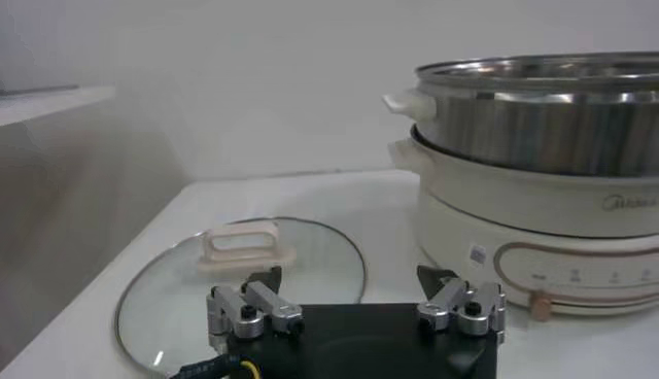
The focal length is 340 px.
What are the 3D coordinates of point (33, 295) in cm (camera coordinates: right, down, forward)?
(-72.2, 24.6, 80.8)

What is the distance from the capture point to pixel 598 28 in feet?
2.032

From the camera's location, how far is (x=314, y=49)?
2.022 ft

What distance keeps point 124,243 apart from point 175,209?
10.63 inches

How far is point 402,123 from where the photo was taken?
67.4cm

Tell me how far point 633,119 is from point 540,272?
0.141 meters

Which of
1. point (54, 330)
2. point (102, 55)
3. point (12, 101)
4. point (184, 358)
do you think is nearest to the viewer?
point (184, 358)

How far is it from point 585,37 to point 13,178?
116.3 centimetres

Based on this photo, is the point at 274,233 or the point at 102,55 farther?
the point at 102,55

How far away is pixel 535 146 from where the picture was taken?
10.44 inches

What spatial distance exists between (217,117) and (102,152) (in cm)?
25.2

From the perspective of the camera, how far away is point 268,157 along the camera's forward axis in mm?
696

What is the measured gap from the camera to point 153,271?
0.432 meters

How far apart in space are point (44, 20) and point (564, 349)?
879mm

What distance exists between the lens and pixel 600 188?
0.258 meters

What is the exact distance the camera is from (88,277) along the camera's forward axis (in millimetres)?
794

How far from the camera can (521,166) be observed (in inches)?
10.88

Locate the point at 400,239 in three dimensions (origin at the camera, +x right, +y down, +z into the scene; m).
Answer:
(0.093, 0.065, 0.469)

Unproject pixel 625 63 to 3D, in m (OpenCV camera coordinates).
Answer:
(0.356, -0.157, 0.407)

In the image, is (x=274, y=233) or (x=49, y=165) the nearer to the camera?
(x=274, y=233)

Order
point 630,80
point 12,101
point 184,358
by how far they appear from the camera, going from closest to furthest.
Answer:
1. point 630,80
2. point 184,358
3. point 12,101

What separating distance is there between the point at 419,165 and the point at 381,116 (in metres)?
0.329

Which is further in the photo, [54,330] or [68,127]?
[68,127]
